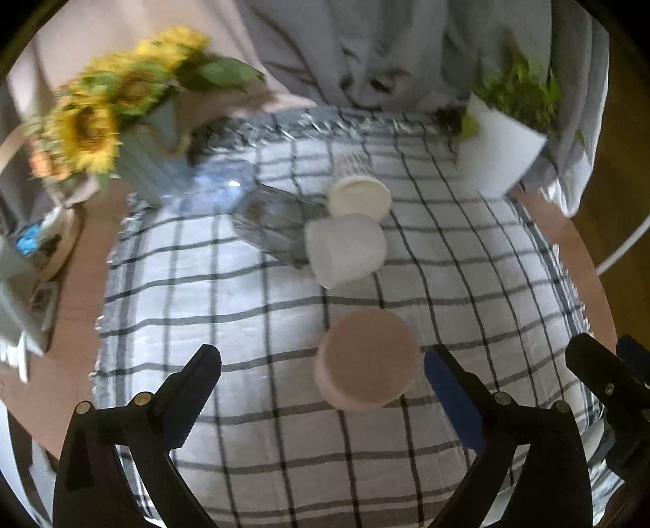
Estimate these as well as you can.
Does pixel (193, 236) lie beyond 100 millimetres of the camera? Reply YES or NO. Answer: YES
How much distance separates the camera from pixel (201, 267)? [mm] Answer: around 281 millimetres
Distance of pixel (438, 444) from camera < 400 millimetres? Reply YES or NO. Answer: YES
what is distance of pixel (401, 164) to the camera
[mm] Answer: around 375 millimetres
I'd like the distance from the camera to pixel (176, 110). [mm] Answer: around 241 millimetres
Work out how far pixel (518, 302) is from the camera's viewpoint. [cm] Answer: around 25.5 centimetres
